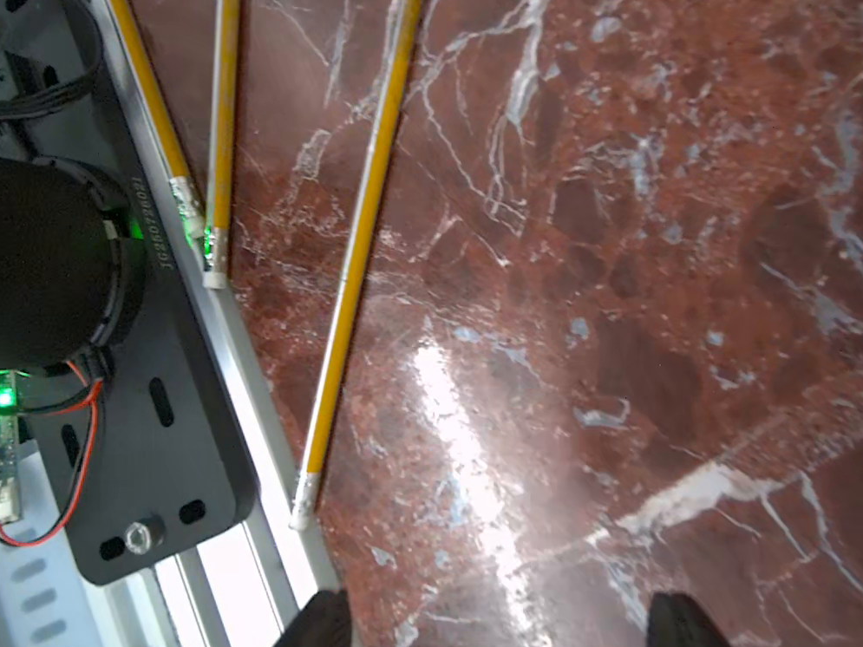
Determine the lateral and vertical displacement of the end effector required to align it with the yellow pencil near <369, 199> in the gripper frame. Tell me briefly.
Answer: Shift 4.2 cm to the left and 2.6 cm up.
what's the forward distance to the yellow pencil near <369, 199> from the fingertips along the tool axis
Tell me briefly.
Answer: Roughly 11.4 cm ahead of the tips.
